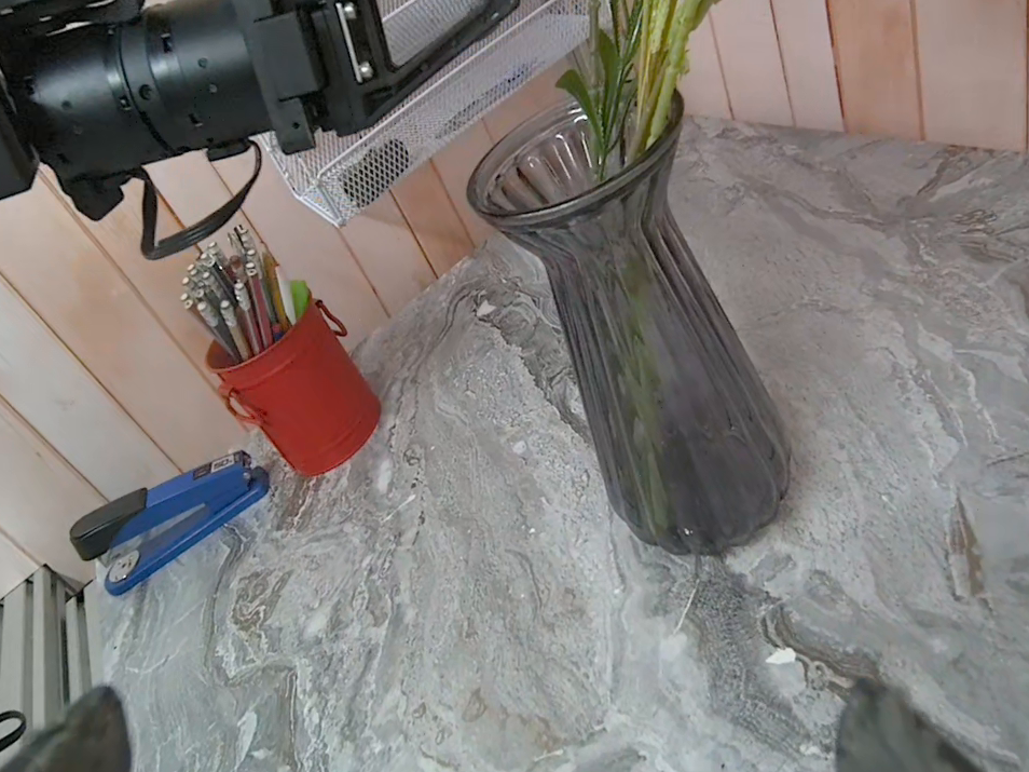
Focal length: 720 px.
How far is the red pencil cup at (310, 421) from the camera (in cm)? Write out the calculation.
Real size ≈ 11.2 cm
Opposite edges: (275, 342), (332, 468)
Apparent size = √((332 - 275)² + (468 - 342)²) = 138 px
Distance from the camera = focal length · real size / apparent size = 720 · 11.2 / 138 = 58.4 cm
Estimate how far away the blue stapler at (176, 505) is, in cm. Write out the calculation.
Real size ≈ 14.3 cm
Opposite edges: (95, 560), (249, 457)
Apparent size = √((249 - 95)² + (560 - 457)²) = 185 px
Distance from the camera = focal length · real size / apparent size = 720 · 14.3 / 185 = 55.7 cm
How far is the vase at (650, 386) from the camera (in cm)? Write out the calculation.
Real size ≈ 22.4 cm
Opposite edges: (557, 107), (706, 553)
Apparent size = √((706 - 557)² + (553 - 107)²) = 470 px
Distance from the camera = focal length · real size / apparent size = 720 · 22.4 / 470 = 34.3 cm
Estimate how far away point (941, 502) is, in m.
0.352
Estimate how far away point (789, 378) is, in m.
0.450
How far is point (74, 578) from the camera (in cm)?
69.3
